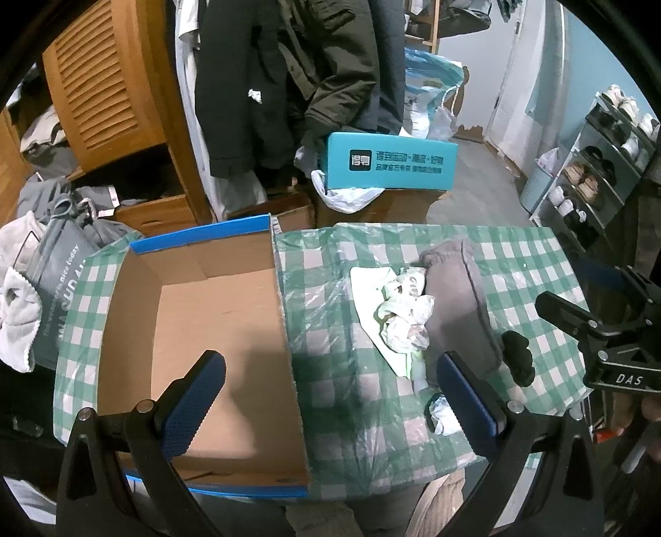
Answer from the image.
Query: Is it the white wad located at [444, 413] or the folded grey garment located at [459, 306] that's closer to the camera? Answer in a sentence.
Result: It's the white wad.
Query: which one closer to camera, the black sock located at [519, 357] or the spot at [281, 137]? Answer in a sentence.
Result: The black sock located at [519, 357] is the nearer one.
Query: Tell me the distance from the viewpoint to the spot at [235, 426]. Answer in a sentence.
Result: That's 262 mm.
